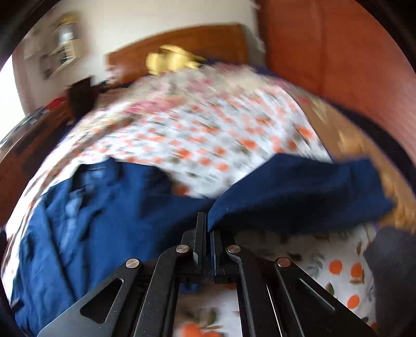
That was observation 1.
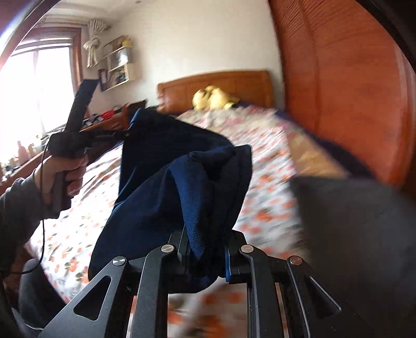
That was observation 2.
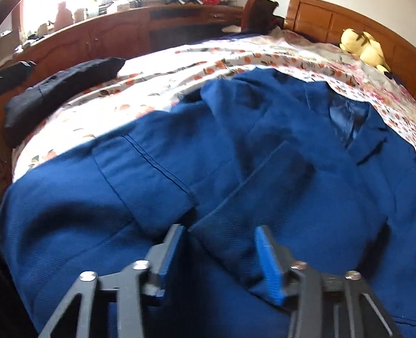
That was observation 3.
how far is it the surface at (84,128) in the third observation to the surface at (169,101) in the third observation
13.0 centimeters
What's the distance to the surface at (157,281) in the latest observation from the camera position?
7.1 centimeters
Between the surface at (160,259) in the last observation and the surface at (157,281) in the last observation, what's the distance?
1.3 centimeters
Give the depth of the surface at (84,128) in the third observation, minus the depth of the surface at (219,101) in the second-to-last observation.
-130.3 centimeters
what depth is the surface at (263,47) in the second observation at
142.4 centimeters
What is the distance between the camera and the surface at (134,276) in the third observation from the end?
5.7 centimeters
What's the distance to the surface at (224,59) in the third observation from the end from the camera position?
126.0 centimeters
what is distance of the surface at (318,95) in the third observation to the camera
27.7 centimeters
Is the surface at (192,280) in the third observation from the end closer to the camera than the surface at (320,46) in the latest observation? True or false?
true
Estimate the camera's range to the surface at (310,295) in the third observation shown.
5.4 centimeters
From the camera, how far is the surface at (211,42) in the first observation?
116.3 centimeters
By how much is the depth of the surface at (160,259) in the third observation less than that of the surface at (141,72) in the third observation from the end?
128.6 centimeters
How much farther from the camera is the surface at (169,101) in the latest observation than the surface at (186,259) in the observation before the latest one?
18.6 centimeters
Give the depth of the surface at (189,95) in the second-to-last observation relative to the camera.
195.9 centimeters
